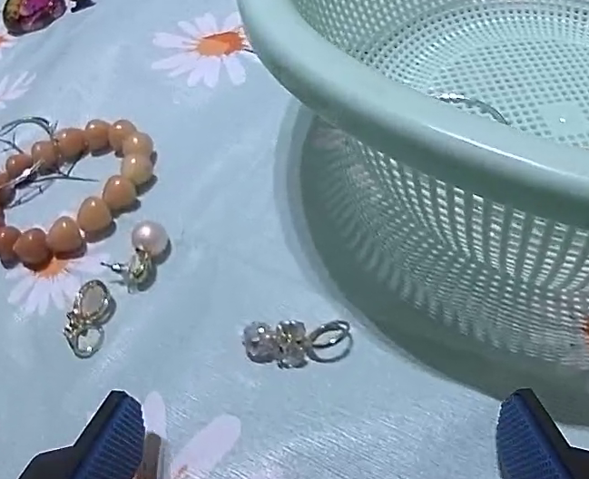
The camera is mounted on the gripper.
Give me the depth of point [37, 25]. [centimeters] 32.5 centimeters from the camera.
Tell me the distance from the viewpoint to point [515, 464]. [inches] Maybe 3.9 inches.
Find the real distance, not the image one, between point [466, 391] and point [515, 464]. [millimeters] Looks like 31 millimeters.
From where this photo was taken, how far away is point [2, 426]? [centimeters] 14.1 centimeters from the camera.
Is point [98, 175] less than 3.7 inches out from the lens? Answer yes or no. no
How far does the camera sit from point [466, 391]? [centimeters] About 13.0 centimeters.
